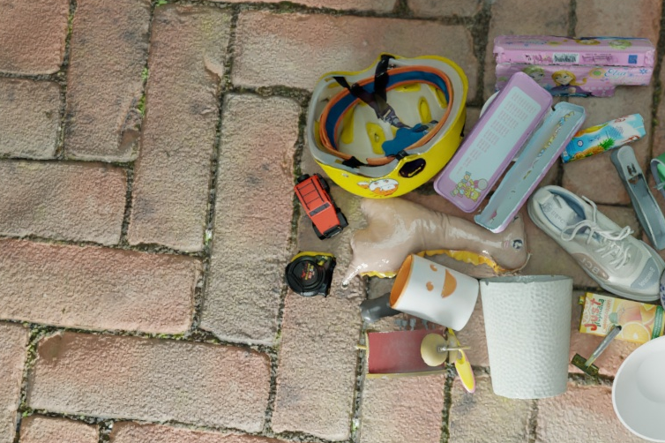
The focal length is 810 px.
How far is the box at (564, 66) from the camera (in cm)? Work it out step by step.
Edge pixels: (495, 64), (654, 68)
True size ≈ 23.2 cm
Size in pixels = √((654 - 495)² + (68 - 64)²) = 159 px
Depth = focal length · true size / size in pixels = 810 · 23.2 / 159 = 118.2 cm
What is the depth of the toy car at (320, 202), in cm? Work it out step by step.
Edge pixels: (303, 174), (335, 234)
True size ≈ 10.3 cm
Size in pixels = √((335 - 303)² + (234 - 174)²) = 68 px
Depth = focal length · true size / size in pixels = 810 · 10.3 / 68 = 122.7 cm
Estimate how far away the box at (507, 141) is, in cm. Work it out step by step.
Edge pixels: (549, 93), (464, 211)
True size ≈ 20.7 cm
Size in pixels = √((549 - 464)² + (211 - 93)²) = 145 px
Depth = focal length · true size / size in pixels = 810 · 20.7 / 145 = 115.6 cm
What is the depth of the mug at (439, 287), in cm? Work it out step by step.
Edge pixels: (395, 278), (474, 308)
True size ≈ 12.0 cm
Size in pixels = √((474 - 395)² + (308 - 278)²) = 85 px
Depth = focal length · true size / size in pixels = 810 · 12.0 / 85 = 114.4 cm
